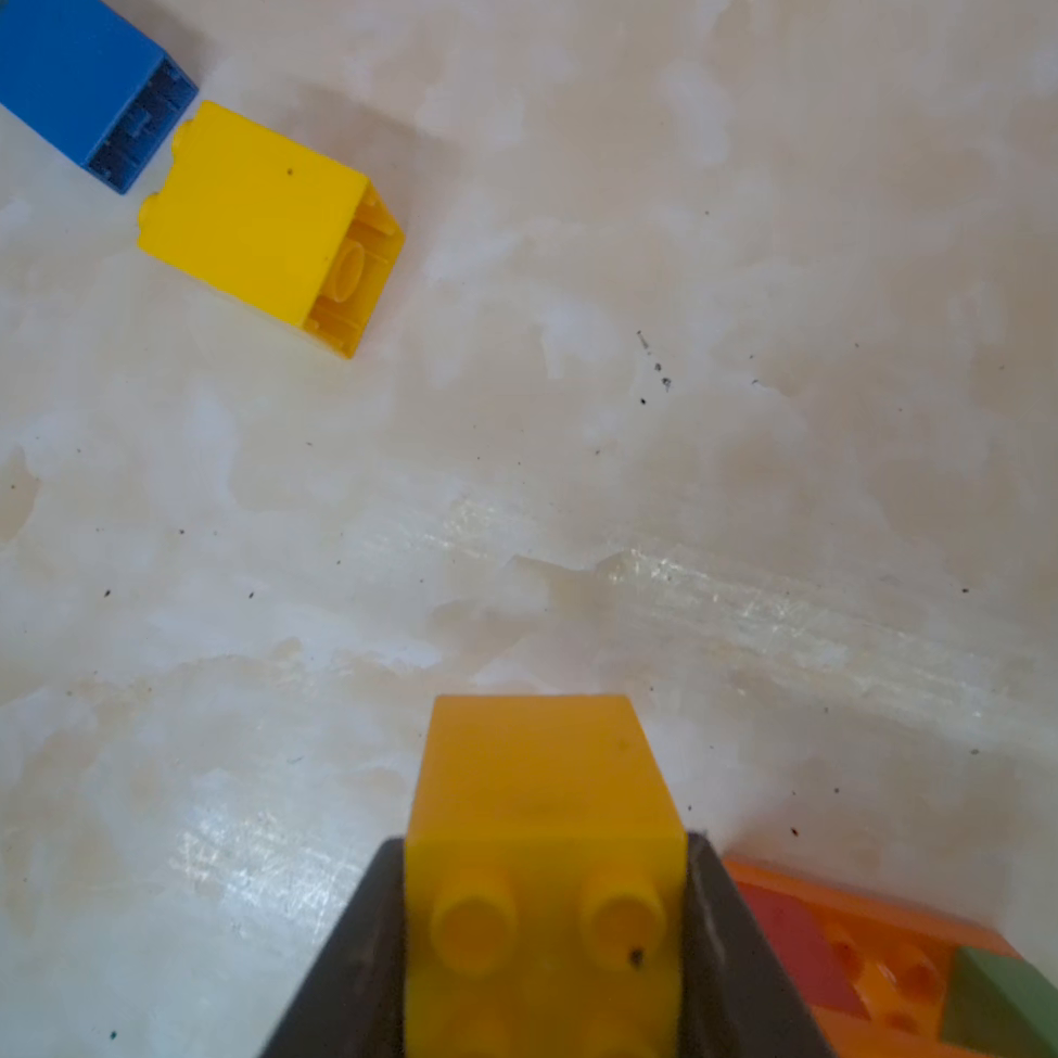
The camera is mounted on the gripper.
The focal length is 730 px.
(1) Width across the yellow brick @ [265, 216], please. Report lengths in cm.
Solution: around 3.2 cm
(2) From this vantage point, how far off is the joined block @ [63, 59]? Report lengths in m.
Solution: around 0.169 m
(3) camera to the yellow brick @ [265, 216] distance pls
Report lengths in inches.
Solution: around 5.9 in
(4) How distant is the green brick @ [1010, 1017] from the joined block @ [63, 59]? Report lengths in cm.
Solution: around 26.9 cm
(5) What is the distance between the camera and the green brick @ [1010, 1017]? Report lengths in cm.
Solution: around 13.1 cm
